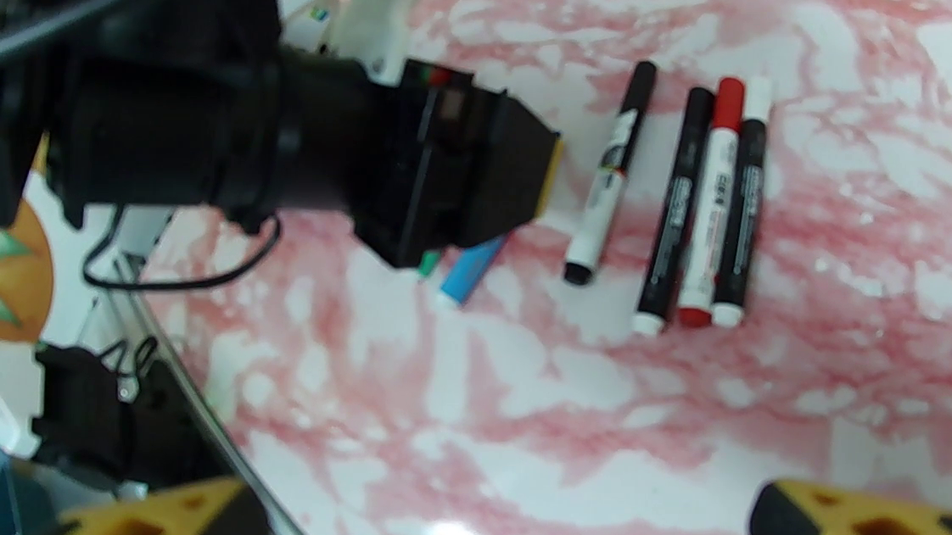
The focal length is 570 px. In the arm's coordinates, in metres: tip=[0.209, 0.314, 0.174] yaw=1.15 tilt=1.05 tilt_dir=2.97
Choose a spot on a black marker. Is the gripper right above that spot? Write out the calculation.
Black marker: pixel (680, 196)
Going straight down, the gripper lands at: (667, 530)
Gap right in the picture: about 0.027 m
Gap up in the picture: about 0.159 m
Picture right, in the arm's axes = (cos(yaw), sin(yaw)) = (cos(1.15), sin(1.15)) = (0.408, 0.913)
Picture up, in the arm's axes = (-sin(yaw), cos(yaw)) = (-0.913, 0.408)
Move = gap right * picture right + gap up * picture up = 0.027 * (0.408, 0.913) + 0.159 * (-0.913, 0.408) = (-0.134, 0.090) m
New position = tip + move = (0.209, 0.314) + (-0.134, 0.090) = (0.075, 0.404) m
Length of the move = sqrt((-0.134)^2 + 0.090^2) = 0.161 m
Lined up (within 0.02 m)? 0.161 >= 0.02, so no
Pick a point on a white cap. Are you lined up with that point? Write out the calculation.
White cap: pixel (759, 87)
Going straight down, the gripper lands at: (667, 530)
Gap right in the picture: about 0.087 m
Gap up in the picture: about 0.219 m
Picture right, in the arm's axes = (cos(yaw), sin(yaw)) = (cos(1.15), sin(1.15)) = (0.408, 0.913)
Picture up, in the arm's axes = (-sin(yaw), cos(yaw)) = (-0.913, 0.408)
Move = gap right * picture right + gap up * picture up = 0.087 * (0.408, 0.913) + 0.219 * (-0.913, 0.408) = (-0.164, 0.169) m
New position = tip + move = (0.209, 0.314) + (-0.164, 0.169) = (0.045, 0.483) m
Length of the move = sqrt((-0.164)^2 + 0.169^2) = 0.235 m
Lined up (within 0.02 m)? 0.235 >= 0.02, so no
